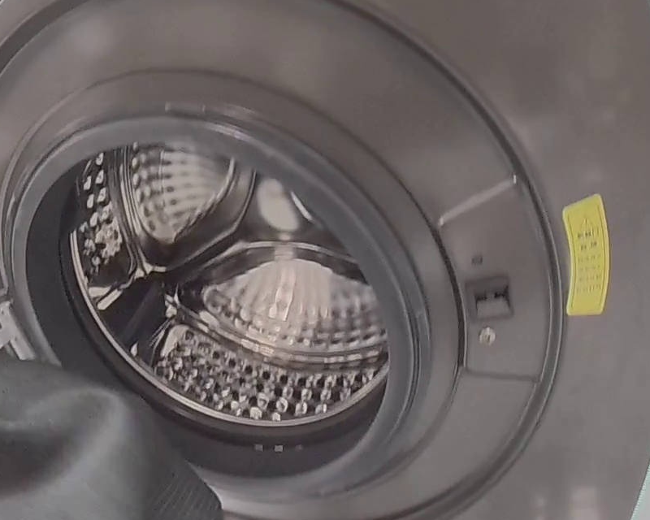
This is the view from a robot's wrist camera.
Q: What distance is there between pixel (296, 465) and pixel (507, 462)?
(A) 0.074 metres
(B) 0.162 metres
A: B
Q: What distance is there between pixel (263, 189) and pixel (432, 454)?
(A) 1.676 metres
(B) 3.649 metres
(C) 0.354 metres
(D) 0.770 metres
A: C
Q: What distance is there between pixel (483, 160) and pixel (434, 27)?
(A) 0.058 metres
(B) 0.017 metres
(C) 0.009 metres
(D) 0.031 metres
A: A
